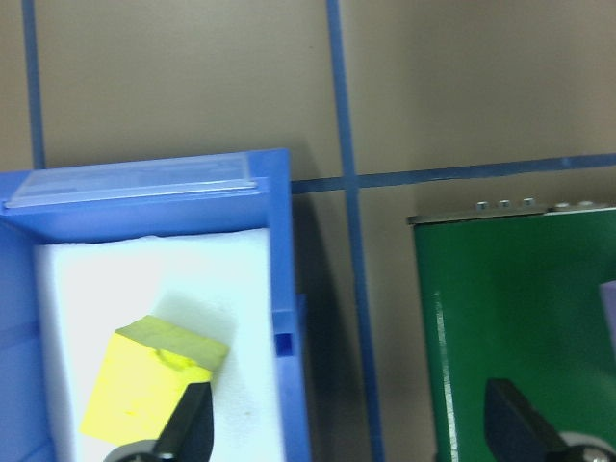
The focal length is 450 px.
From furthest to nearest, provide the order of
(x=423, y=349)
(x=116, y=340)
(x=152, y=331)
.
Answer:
(x=423, y=349) → (x=152, y=331) → (x=116, y=340)

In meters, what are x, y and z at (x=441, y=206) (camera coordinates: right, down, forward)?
(0.098, -0.019, 0.338)

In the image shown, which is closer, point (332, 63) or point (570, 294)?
point (570, 294)

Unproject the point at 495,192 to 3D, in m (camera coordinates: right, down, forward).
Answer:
(0.139, -0.030, 0.337)

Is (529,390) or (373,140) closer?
(529,390)

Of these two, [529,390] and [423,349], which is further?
[423,349]

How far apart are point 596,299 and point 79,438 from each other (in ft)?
1.149

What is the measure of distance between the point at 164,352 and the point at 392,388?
174 millimetres

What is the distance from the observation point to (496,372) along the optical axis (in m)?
0.265

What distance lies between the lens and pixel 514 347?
10.45 inches

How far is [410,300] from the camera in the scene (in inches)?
13.27

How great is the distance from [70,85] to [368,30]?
23.5 cm

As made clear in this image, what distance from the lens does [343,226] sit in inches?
13.35

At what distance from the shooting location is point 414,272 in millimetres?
337

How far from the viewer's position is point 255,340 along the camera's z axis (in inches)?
12.19

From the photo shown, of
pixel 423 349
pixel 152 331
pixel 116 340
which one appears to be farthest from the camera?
pixel 423 349

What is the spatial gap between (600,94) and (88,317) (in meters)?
0.410

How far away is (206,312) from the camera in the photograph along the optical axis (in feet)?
1.021

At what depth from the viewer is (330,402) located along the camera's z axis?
1.108ft

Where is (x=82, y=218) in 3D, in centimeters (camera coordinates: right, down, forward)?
(-14.9, -0.8, 29.0)

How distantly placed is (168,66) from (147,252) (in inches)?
5.75

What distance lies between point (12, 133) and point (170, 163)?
6.01 inches

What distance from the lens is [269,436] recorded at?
0.308 m
